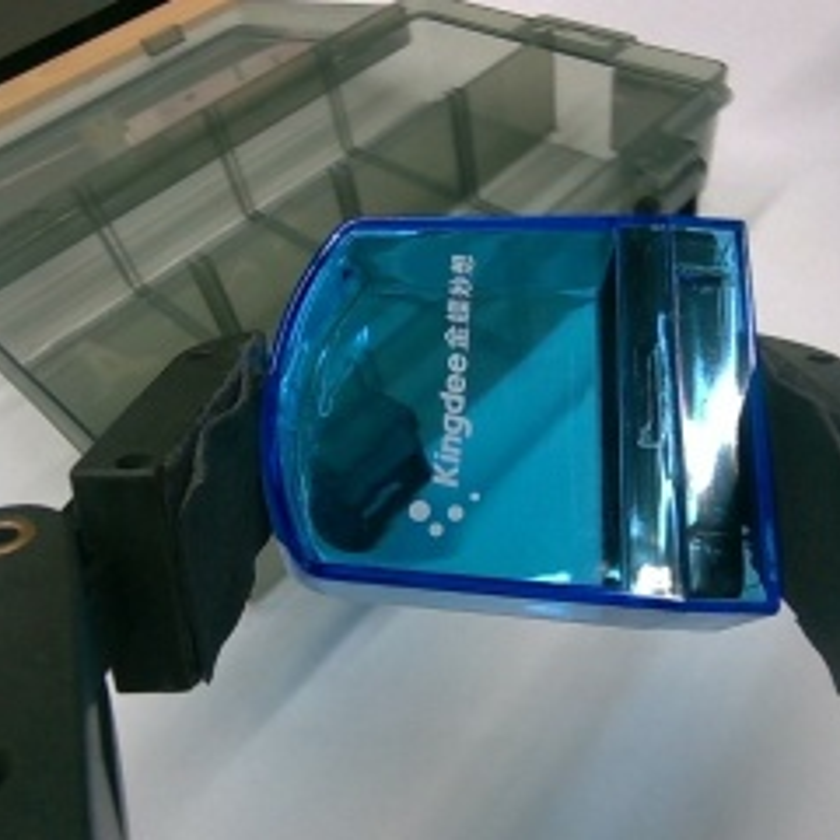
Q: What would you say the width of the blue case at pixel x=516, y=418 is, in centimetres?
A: About 6.1 centimetres across.
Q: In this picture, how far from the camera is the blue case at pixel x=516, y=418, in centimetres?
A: The depth is 9.5 centimetres.
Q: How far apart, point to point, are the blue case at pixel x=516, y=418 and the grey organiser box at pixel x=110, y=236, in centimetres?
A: approx 19.2 centimetres
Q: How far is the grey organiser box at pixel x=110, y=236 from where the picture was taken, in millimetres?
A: 237 millimetres.
